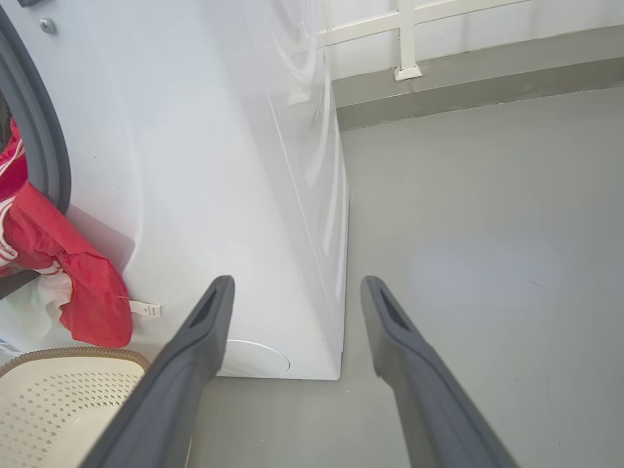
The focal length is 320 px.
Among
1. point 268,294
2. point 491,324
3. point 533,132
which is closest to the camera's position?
point 268,294

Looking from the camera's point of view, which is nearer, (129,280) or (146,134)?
(146,134)

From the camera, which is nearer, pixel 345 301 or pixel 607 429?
pixel 607 429

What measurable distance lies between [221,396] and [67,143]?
0.352 metres

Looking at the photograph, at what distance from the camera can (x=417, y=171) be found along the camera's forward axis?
65.8 centimetres

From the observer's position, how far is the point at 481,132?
0.701 metres

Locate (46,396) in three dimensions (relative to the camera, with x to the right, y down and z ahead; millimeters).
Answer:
(-363, 224, 400)

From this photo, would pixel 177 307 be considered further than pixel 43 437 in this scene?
No

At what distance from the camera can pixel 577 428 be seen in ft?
1.060

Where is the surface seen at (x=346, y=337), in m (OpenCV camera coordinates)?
(0.046, 0.141, 0.442)

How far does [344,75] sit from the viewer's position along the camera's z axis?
0.863 metres

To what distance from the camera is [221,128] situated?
158mm

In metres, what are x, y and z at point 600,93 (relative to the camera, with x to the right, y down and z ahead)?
(0.622, -0.304, 0.708)

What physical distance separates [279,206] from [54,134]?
0.503ft

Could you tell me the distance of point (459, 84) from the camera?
73.9 centimetres

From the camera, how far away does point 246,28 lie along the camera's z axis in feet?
0.537

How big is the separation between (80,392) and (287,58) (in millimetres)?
488

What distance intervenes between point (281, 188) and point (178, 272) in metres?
0.116

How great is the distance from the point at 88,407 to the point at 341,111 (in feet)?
2.504

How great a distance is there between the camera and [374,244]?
55.4 centimetres

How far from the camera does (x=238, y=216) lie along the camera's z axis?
199 mm

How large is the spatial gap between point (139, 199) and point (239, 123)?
97mm

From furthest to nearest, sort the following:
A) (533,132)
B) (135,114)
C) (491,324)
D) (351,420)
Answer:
1. (533,132)
2. (491,324)
3. (351,420)
4. (135,114)
